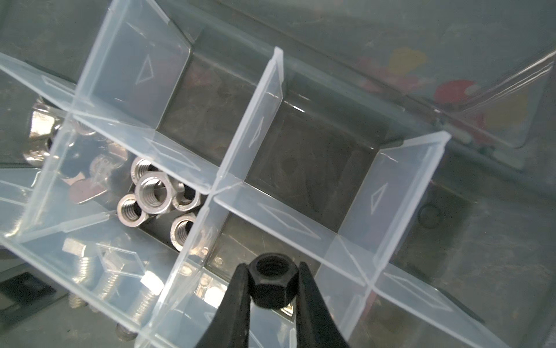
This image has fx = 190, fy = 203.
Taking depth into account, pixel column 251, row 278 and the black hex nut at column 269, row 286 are 9 millimetres apart.
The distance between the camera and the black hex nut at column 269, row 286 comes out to 79 millimetres.
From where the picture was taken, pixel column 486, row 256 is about 126 millimetres away.
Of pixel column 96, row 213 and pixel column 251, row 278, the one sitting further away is pixel column 96, row 213.
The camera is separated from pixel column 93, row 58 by 85 millimetres.
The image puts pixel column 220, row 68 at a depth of 136 millimetres.
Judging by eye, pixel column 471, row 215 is 124 millimetres from the camera.
